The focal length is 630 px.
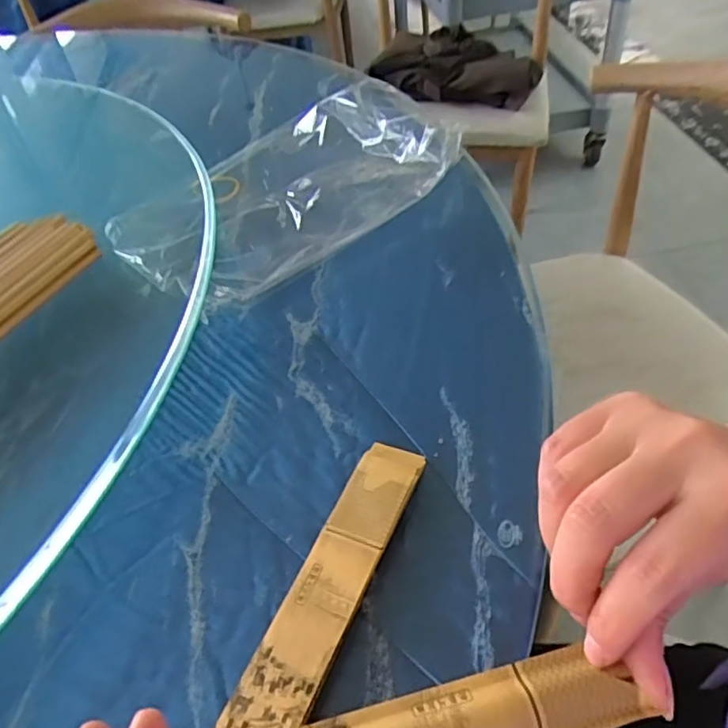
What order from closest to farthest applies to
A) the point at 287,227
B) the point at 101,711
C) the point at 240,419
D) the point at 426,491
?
the point at 101,711 → the point at 426,491 → the point at 240,419 → the point at 287,227

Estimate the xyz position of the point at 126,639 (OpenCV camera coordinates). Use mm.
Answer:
(-115, 134, 305)

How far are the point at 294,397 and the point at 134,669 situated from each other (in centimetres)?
17.1

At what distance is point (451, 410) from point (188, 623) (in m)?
0.182

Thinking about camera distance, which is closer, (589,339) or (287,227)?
(287,227)

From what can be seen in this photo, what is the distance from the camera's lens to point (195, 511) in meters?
0.347

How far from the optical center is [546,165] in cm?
185.5

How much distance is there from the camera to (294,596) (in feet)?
0.958

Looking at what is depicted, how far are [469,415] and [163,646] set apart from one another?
0.202 m

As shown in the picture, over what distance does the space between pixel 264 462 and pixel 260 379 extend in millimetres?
68

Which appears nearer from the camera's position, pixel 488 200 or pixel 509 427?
pixel 509 427

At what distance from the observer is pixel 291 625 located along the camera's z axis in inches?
11.10

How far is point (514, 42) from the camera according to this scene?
2.423 metres

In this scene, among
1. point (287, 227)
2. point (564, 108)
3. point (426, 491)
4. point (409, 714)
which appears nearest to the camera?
point (409, 714)

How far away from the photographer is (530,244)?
1.719 metres

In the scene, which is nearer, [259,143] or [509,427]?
[509,427]

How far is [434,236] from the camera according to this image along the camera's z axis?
1.629ft

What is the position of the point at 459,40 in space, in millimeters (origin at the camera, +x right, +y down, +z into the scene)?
(207, -703, 1369)

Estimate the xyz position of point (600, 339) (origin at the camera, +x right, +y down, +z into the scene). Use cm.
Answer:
(31.3, -3.3, 83.2)

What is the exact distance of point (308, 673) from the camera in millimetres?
267

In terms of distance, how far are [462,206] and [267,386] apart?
233mm

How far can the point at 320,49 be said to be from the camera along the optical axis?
7.644ft

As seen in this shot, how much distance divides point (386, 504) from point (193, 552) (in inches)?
4.14
